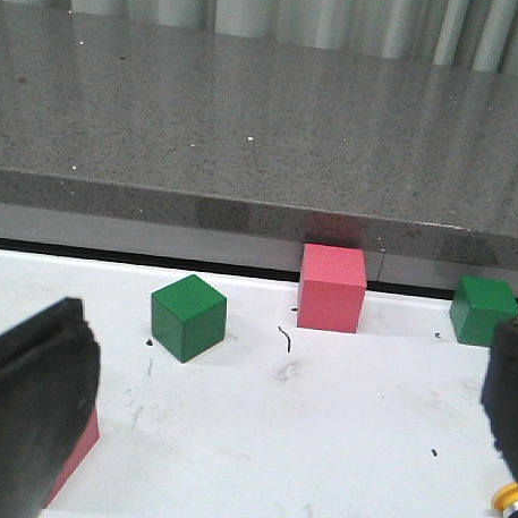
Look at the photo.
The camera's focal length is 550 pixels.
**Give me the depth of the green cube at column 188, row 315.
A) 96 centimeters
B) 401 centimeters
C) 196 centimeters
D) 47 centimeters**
D)

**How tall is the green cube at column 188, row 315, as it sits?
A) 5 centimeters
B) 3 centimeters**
A)

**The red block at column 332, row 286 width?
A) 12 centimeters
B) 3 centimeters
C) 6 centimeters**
C)

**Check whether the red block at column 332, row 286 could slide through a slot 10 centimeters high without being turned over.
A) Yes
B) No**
A)

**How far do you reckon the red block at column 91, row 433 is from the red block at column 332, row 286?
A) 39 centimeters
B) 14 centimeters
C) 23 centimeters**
C)

